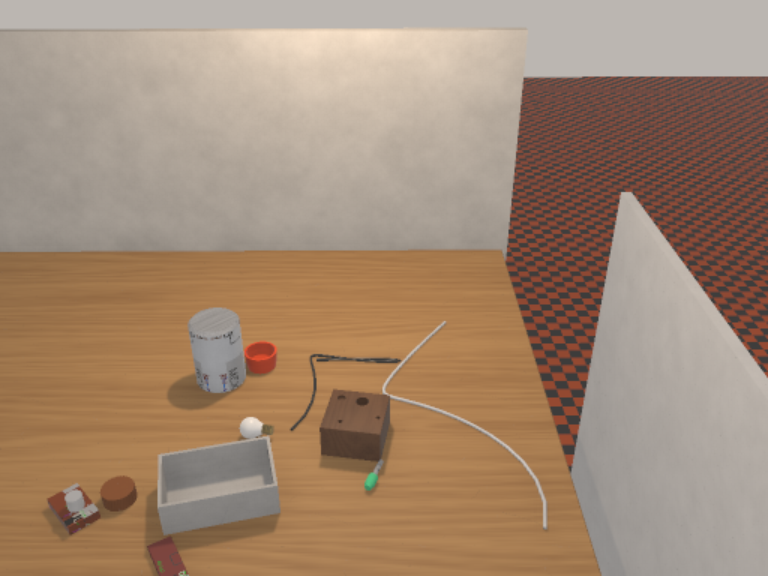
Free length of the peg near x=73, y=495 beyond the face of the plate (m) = 0.018
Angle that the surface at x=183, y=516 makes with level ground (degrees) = 90
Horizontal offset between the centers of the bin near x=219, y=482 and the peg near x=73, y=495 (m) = 0.171
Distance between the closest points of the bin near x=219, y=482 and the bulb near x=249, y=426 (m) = 0.040
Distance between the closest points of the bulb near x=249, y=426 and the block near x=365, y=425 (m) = 0.073
